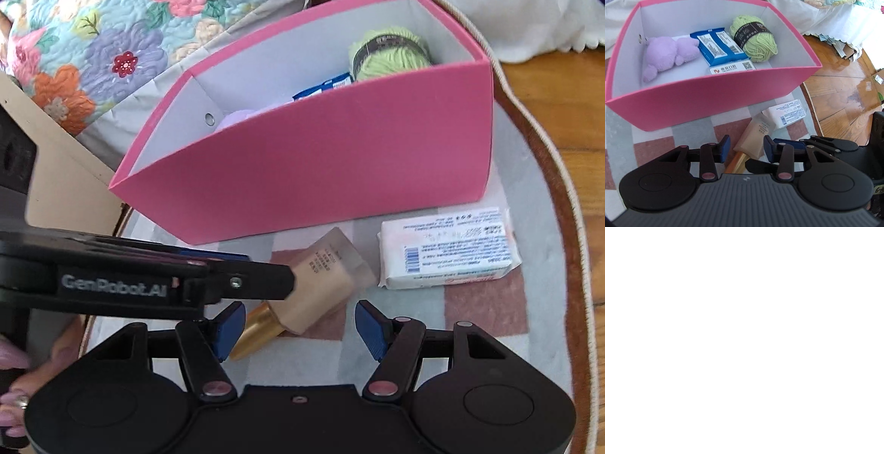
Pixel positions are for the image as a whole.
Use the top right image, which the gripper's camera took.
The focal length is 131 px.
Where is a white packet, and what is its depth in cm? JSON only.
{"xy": [786, 115], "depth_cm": 22.0}
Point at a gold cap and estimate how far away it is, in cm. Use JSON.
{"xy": [738, 163], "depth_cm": 16.3}
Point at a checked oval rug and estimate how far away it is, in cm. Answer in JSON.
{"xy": [657, 144], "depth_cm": 15.0}
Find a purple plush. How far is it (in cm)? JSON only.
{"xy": [666, 55], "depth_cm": 16.4}
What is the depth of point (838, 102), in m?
0.364
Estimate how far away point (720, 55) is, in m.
0.204
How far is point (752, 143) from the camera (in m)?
0.170
